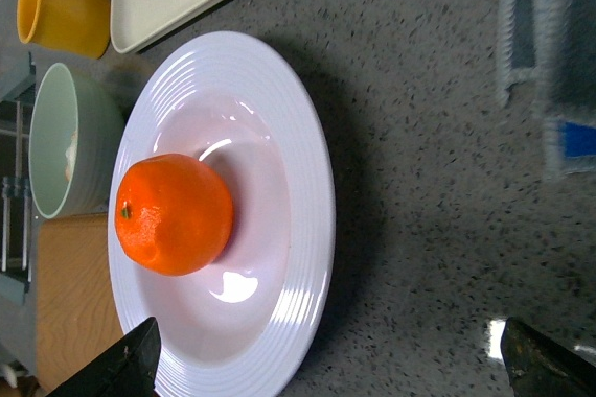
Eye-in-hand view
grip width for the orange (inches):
2.7
